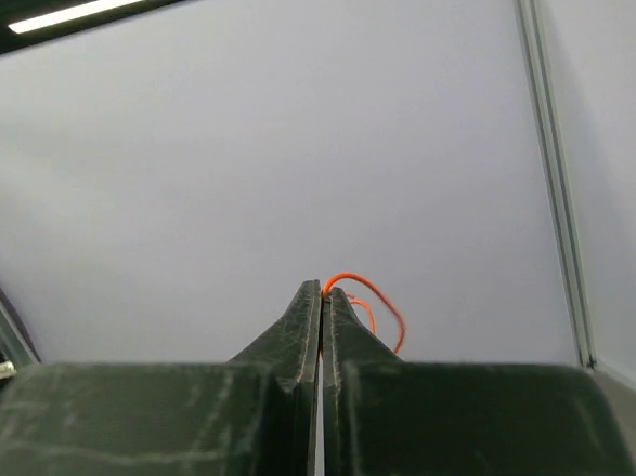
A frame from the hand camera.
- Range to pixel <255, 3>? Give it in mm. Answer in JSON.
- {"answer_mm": 688}
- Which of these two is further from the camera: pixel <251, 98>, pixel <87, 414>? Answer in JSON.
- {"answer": "pixel <251, 98>"}
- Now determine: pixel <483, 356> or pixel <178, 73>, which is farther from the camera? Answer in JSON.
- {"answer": "pixel <483, 356>"}
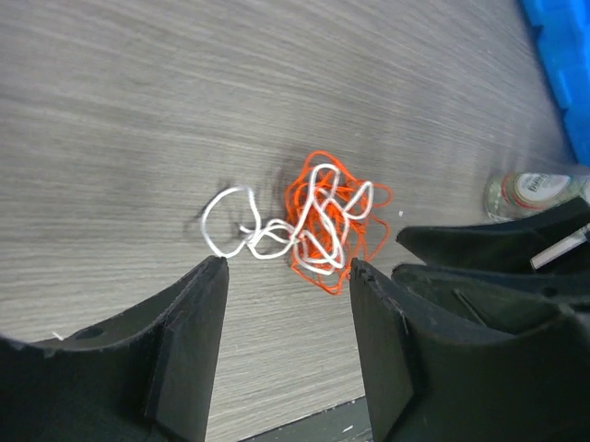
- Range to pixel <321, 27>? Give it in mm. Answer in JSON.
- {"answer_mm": 250}
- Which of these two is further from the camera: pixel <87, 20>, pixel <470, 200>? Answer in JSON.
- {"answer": "pixel <470, 200>"}
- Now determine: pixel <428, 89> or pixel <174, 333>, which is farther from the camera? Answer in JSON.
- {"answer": "pixel <428, 89>"}
